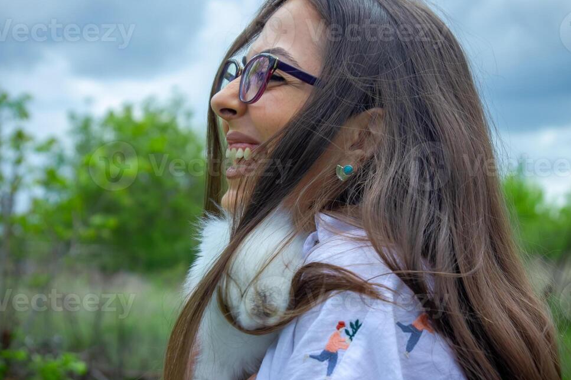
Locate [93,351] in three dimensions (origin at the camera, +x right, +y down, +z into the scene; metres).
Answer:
(-1.63, 1.38, 5.35)

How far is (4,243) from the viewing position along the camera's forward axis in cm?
423

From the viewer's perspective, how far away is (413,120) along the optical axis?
1497mm

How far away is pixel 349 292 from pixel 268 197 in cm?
40

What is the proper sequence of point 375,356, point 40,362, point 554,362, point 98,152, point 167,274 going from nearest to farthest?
point 375,356 → point 554,362 → point 40,362 → point 98,152 → point 167,274

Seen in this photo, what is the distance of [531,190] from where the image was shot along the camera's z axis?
34.5 m

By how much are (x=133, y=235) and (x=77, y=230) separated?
11110 millimetres

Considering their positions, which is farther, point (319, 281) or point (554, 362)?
point (554, 362)

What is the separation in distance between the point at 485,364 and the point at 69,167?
498 centimetres

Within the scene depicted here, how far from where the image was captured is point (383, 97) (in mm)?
1514

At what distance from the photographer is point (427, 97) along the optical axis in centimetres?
154

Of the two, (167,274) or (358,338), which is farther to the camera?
(167,274)

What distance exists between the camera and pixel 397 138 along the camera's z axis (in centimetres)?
147

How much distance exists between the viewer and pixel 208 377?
139cm

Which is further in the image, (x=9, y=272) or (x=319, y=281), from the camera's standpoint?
(x=9, y=272)

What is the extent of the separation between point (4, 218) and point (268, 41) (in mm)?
3126

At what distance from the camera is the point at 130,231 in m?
15.1

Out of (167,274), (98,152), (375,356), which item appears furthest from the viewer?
(167,274)

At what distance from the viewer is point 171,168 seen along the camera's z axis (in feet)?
35.6

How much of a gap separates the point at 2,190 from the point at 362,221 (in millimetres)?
3355

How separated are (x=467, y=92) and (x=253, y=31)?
71cm

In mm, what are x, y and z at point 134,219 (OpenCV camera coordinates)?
(-3649, 703, 15111)

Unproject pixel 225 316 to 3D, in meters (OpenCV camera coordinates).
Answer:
(-0.13, 0.27, 1.34)
